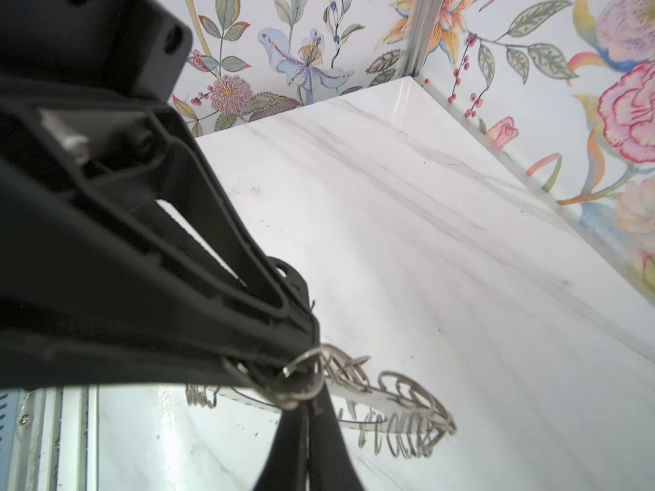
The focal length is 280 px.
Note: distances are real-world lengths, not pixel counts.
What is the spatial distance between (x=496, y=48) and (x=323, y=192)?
41.0 centimetres

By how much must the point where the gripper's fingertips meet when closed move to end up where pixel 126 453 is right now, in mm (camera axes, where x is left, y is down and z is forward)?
(212, 167, 198)

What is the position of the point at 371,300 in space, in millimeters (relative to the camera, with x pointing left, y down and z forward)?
(-58, 70, 393)

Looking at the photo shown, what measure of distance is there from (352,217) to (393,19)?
453 mm

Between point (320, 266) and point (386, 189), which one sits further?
point (386, 189)

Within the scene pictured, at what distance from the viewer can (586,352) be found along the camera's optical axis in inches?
14.88

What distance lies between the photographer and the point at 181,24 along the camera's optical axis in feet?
0.22

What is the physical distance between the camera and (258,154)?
1.688 ft

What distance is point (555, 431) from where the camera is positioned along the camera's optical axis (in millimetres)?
335

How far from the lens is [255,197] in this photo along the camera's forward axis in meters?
0.47

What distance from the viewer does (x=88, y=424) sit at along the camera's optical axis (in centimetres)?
30.3

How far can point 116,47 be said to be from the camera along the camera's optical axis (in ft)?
0.20

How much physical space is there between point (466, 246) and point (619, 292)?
20.2 cm

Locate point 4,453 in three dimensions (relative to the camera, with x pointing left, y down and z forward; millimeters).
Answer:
(355, 215, 285)

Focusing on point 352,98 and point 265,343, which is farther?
point 352,98

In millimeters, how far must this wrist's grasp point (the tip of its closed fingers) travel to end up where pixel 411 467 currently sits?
290

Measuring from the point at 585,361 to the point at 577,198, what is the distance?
0.26 metres

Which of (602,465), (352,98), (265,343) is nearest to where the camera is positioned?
(265,343)

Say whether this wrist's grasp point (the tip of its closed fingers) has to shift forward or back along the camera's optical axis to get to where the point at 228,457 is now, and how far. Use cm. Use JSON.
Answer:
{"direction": "forward", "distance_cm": 20.4}

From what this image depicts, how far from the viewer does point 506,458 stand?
0.32 metres

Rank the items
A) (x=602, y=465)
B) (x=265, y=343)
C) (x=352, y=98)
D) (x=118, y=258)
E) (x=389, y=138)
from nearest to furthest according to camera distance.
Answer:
(x=118, y=258) < (x=265, y=343) < (x=602, y=465) < (x=389, y=138) < (x=352, y=98)

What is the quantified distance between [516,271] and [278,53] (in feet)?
1.85

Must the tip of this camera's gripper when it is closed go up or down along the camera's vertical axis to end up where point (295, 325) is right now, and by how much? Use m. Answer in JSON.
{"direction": "up", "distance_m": 0.026}

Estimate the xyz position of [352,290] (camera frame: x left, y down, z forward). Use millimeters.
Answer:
(-33, 59, 398)

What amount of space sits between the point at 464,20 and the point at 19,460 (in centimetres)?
92.0

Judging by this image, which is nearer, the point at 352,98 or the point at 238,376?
the point at 238,376

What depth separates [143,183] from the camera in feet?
0.22
